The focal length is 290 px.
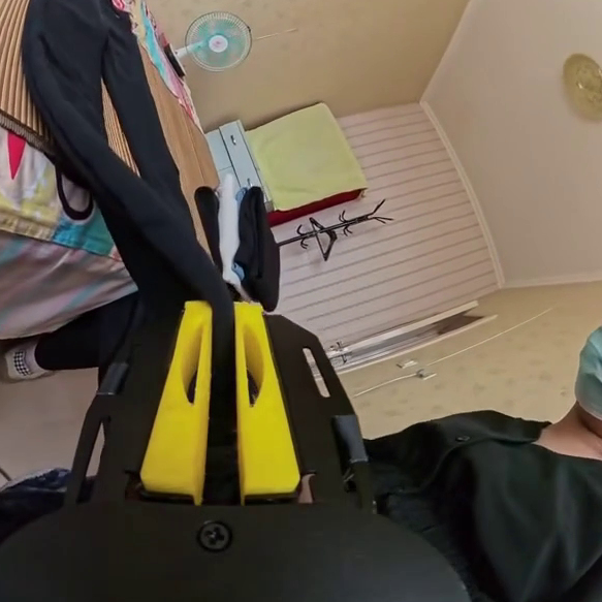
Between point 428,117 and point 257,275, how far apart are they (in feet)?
11.263

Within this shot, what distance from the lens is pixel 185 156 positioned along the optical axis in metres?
0.851

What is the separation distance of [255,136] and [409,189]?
5.461ft

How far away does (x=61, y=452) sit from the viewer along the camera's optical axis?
59.2 cm

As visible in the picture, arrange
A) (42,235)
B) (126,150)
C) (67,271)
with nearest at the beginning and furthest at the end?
1. (42,235)
2. (67,271)
3. (126,150)

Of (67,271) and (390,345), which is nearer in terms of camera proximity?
(67,271)

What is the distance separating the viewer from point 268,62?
1.840m

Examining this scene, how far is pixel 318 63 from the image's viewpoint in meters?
2.023

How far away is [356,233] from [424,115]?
182.0 cm

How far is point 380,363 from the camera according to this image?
1900 millimetres

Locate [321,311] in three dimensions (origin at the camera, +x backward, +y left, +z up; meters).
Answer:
(-2.829, -0.201, -0.098)

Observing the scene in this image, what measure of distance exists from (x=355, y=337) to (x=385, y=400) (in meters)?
1.532

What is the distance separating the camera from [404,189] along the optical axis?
2.931 m

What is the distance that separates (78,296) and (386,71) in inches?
126.42

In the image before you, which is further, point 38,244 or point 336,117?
point 336,117

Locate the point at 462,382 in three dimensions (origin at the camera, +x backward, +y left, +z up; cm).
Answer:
(-122.4, -75.1, -35.4)

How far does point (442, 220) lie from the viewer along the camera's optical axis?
2965mm

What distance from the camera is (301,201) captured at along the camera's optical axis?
2.531 meters

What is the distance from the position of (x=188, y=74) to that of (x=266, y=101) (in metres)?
0.837

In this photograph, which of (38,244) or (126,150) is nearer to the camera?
(38,244)

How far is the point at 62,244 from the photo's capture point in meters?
0.239

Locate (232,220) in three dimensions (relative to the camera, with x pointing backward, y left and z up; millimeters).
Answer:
(-865, 204, 252)

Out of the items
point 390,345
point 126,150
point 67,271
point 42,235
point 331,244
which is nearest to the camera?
point 42,235
